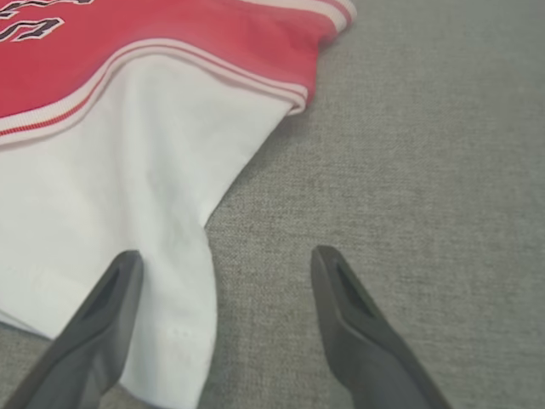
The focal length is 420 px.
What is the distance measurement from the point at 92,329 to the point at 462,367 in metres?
0.085

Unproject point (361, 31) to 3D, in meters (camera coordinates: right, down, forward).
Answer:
(0.039, -0.075, 0.186)

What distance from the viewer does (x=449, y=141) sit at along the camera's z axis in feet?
0.483

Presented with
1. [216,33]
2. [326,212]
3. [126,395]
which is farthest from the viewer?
[216,33]

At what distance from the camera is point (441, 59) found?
17.2 cm

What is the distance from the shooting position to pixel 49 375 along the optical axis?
0.209ft

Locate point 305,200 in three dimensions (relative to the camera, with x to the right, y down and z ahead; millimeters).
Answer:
(10, -1, 136)

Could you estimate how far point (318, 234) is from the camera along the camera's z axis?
5.07 inches

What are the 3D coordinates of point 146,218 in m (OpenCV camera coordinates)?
(-0.034, 0.004, 0.111)

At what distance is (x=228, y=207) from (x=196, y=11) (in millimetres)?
110

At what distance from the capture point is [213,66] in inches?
5.62

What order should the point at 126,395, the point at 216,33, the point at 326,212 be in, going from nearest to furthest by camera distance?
the point at 126,395 < the point at 326,212 < the point at 216,33

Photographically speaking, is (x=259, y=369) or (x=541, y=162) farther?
(x=541, y=162)

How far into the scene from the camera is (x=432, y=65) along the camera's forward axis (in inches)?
6.71

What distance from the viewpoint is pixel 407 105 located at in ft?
0.517

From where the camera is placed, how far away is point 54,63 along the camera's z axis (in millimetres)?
184

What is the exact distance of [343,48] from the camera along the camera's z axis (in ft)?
0.589

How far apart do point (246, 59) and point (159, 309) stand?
0.100 meters

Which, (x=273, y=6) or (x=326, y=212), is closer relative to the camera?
(x=326, y=212)

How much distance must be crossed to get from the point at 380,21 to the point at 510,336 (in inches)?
5.49

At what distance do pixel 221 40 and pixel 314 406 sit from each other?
0.130 metres

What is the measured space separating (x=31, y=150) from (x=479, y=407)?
0.517 ft
